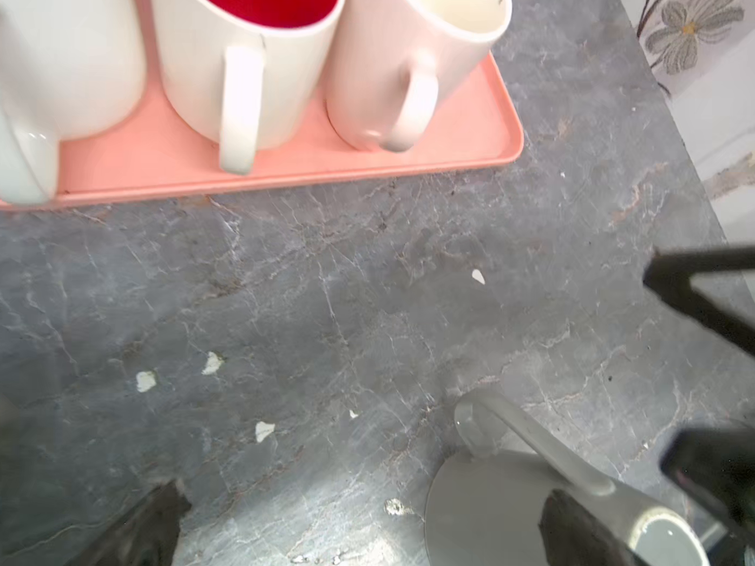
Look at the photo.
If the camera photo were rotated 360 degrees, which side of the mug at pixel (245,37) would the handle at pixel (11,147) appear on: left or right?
Left.
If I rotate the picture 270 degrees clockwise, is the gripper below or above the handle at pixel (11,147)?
Above.
